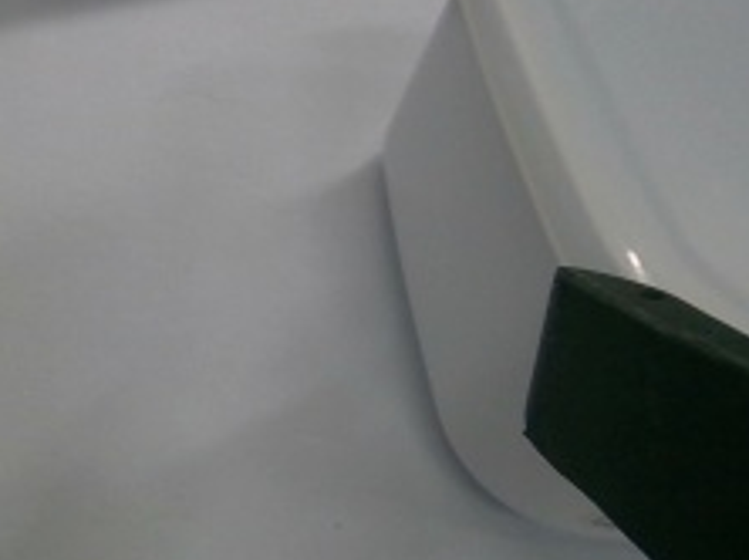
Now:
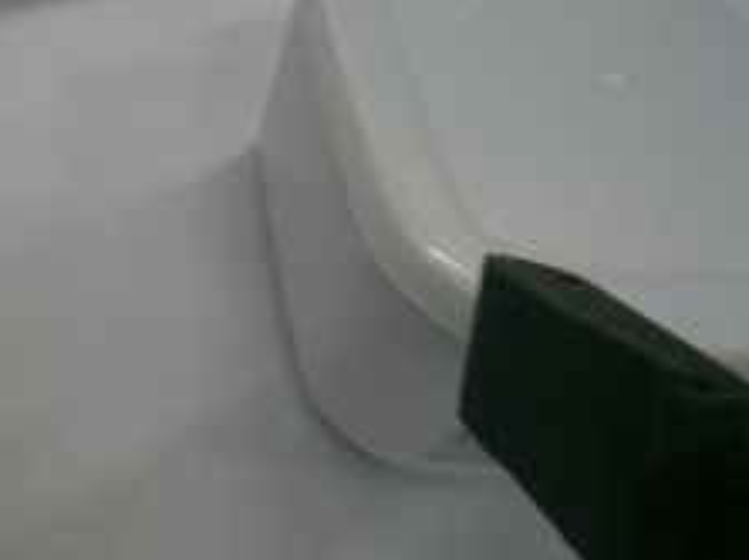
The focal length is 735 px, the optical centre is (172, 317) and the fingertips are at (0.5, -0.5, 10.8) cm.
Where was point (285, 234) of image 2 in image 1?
[418, 257]
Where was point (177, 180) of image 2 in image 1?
[290, 191]
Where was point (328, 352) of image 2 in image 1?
[467, 394]
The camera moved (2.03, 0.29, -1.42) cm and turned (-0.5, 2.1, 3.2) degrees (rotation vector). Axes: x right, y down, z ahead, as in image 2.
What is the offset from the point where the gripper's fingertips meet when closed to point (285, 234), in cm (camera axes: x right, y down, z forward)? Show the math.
In image 1: (418, 257)
Lens distortion: small
Without the rotation = (418, 257) rotated by (0.5, -2.1, -3.2) degrees = (385, 239)
Disparity in x = 385 - 285 = 100 px
Pixels from centre = 385 - 172 = 213 px
Depth = (focal length * move right - pixels from centre * move ahead) / disparity = (735 * 2.03 - 213 * (-1.42)) / 100 = (1492.05 - (-302.46)) / 100 = 1794.51 / 100 = 17.9 cm
Right of the camera = (x - centre x) * depth / focal length = (285 - 172) * 17.9 / 735 = 2.8 cm
Down from the camera = (y - centre y) * depth / focal length = (234 - 317) * 17.9 / 735 = -2.0 cm
Offset = (right, down, depth) - fingertips = (2.8, -2.0, 17.9) - (0.5, -0.5, 10.8) = (2.3, -1.5, 7.1) cm
Would closing now pinch that exact spot? no
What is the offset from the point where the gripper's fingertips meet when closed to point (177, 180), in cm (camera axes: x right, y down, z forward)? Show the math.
In image 1: (290, 191)
Lens distortion: small
Without the rotation = (290, 191) rotated by (0.5, -2.1, -3.2) degrees = (255, 179)
Disparity in x = 255 - 177 = 78 px
Pixels from centre = 255 - 172 = 83 px
Depth = (focal length * move right - pixels from centre * move ahead) / disparity = (735 * 2.03 - 83 * (-1.42)) / 78 = (1492.05 - (-117.86)) / 78 = 1609.91 / 78 = 20.6 cm
Right of the camera = (x - centre x) * depth / focal length = (177 - 172) * 20.6 / 735 = 0.1 cm
Down from the camera = (y - centre y) * depth / focal length = (180 - 317) * 20.6 / 735 = -3.8 cm
Offset = (right, down, depth) - fingertips = (0.1, -3.8, 20.6) - (0.5, -0.5, 10.8) = (-0.4, -3.3, 9.8) cm
Would closing now pinch that exact spot? no
